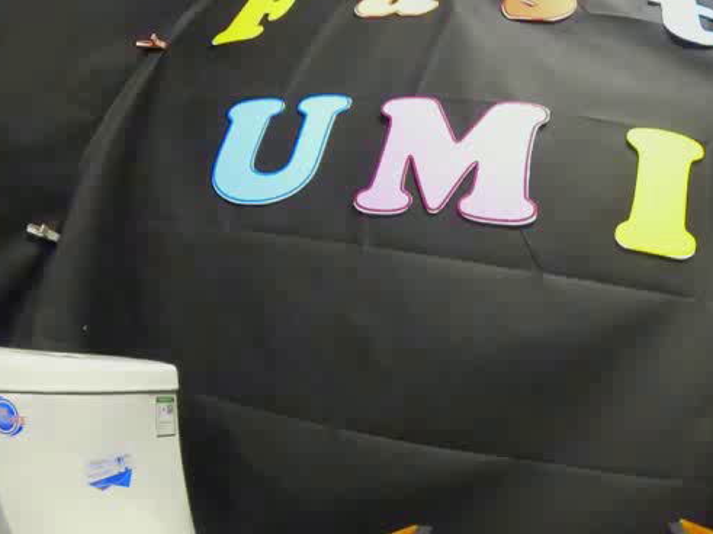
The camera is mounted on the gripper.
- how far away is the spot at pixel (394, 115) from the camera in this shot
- I'd estimate 95.3 centimetres.
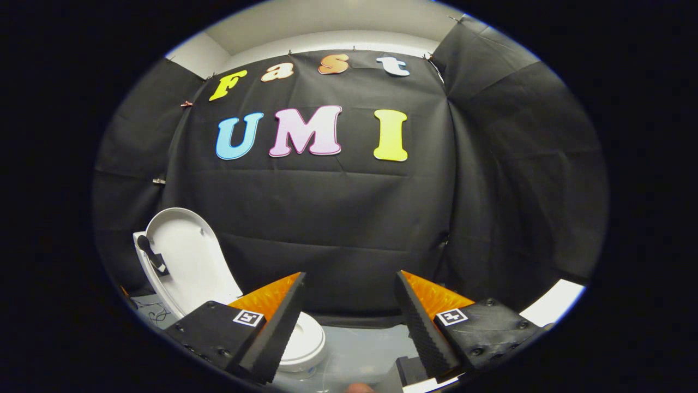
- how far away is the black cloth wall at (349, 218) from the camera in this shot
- I'd estimate 73.4 centimetres.
